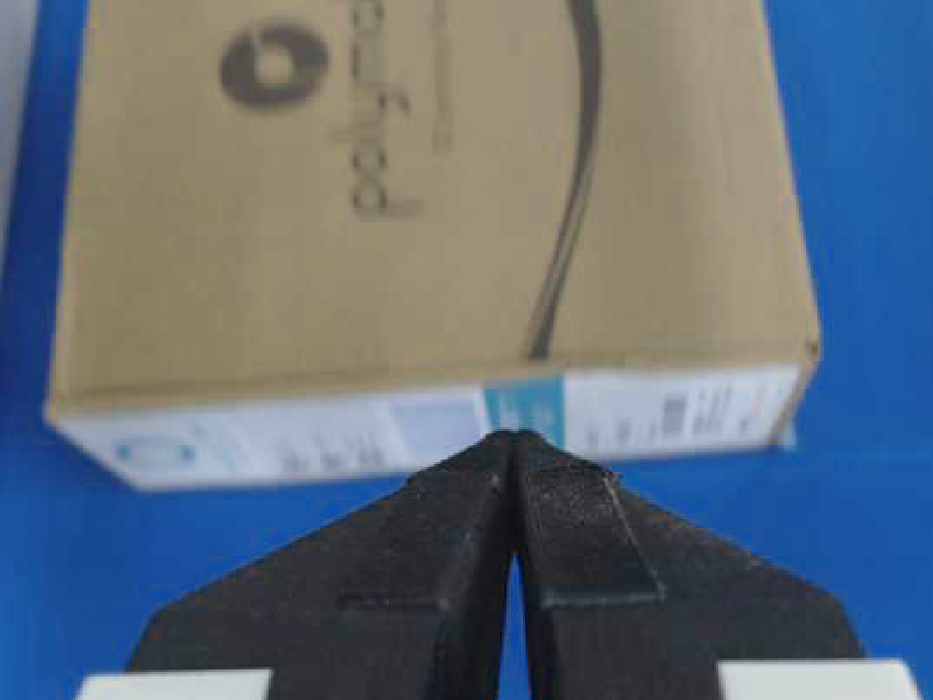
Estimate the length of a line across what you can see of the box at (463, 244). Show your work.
Real size ≈ 19.6 cm
Edge pixels: (65, 244), (803, 244)
Size in the image = 803 − 65 = 738 px
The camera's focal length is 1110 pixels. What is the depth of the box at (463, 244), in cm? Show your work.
Distance = focal length × real size / size in the image = 1110 × 19.6 / 738 = 29.5 cm
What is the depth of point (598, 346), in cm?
28.4
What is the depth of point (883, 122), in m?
0.370
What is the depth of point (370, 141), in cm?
30.1
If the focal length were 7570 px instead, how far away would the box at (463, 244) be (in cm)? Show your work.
Distance = focal length × real size / size in the image = 7570 × 19.6 / 738 = 201.0 cm
